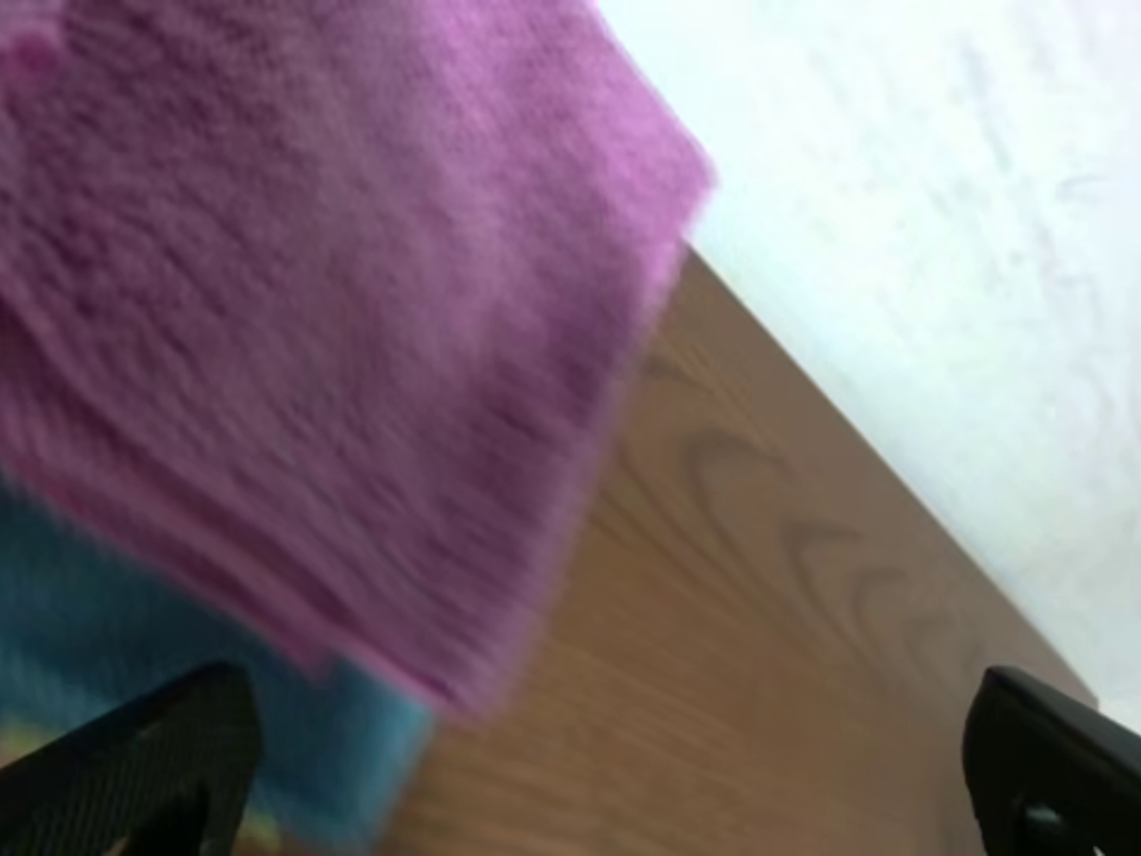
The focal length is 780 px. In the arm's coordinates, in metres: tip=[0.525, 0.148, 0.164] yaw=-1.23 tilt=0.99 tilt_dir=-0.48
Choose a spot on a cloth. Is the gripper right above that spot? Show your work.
Cloth: pixel (10, 631)
Going straight down, the gripper lands at: (134, 613)
Offset right in the picture ≈ -0.027 m
Offset up in the picture ≈ -0.003 m
Picture right, in the arm's axes = (cos(yaw), sin(yaw)) = (cos(-1.23), sin(-1.23)) = (0.334, -0.942)
Picture up, in the arm's axes = (-sin(yaw), cos(yaw)) = (0.942, 0.334)
Move = offset right · picture right + offset up · picture up = -0.027 · (0.334, -0.942) + (-0.003) · (0.942, 0.334) = (-0.012, 0.024) m
Target = tip + move = (0.525, 0.148) + (-0.012, 0.024) = (0.513, 0.172) m
Distance to move = √((-0.012)² + 0.024²) = 0.027 m
Lined up (within 0.02 m)? 0.027 ≥ 0.02, so no
